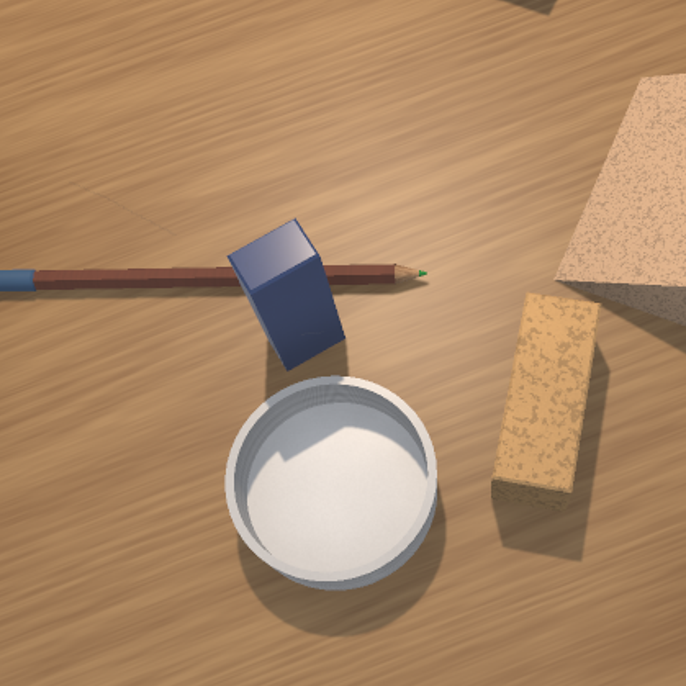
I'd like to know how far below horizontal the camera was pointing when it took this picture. around 65 deg
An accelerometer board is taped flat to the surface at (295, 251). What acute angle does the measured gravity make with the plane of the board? around 90 deg
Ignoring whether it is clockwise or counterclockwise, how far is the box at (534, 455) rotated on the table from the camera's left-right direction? around 77 deg
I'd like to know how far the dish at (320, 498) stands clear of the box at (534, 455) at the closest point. around 1.5 cm
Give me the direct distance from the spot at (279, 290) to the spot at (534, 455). around 8.3 cm
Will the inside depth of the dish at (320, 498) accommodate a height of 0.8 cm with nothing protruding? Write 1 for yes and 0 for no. 1
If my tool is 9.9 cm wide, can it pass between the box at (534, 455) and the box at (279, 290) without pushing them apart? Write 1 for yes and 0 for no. 0
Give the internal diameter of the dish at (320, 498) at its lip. around 5.6 cm
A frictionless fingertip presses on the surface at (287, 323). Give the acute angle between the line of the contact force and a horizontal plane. around 0 deg
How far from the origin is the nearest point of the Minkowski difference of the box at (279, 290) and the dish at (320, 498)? around 1.3 cm
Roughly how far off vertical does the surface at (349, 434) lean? around 90 deg
